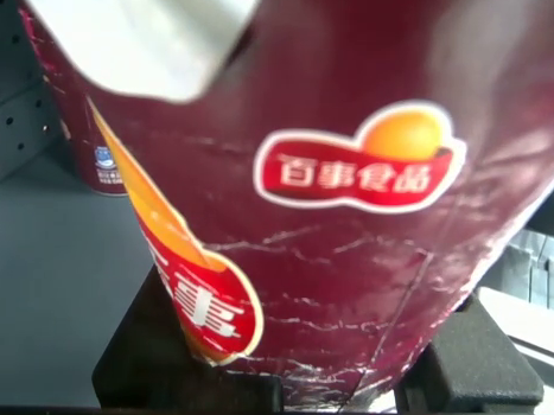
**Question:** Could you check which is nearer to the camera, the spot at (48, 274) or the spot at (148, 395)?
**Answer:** The spot at (148, 395)

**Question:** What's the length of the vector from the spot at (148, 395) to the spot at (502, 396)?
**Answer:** 6.0 centimetres

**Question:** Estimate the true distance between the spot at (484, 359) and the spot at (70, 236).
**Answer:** 26.3 centimetres

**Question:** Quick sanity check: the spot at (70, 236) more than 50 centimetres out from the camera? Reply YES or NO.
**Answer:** NO

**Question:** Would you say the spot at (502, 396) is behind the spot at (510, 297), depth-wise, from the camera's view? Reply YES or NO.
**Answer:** NO

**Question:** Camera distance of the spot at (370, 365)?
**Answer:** 6.6 centimetres

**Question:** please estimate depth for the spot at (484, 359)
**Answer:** 7.1 centimetres

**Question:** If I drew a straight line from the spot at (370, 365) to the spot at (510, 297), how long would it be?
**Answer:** 46.6 centimetres

